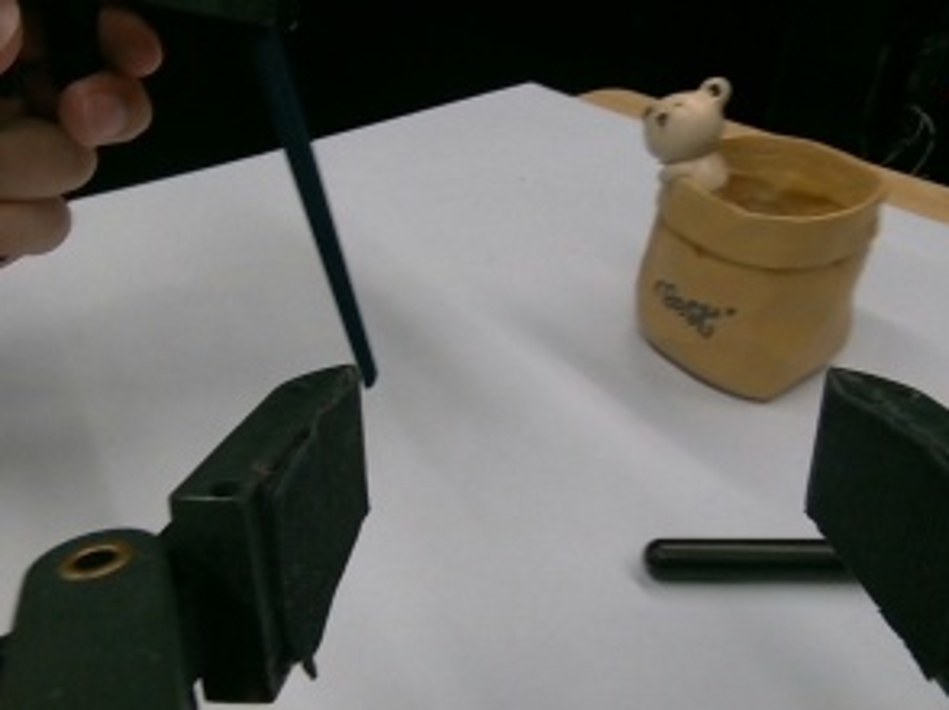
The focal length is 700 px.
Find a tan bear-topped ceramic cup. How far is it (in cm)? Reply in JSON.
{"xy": [760, 243], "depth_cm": 23.0}
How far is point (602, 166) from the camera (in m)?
0.461
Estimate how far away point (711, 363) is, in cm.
26.7
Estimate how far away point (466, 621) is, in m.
0.200
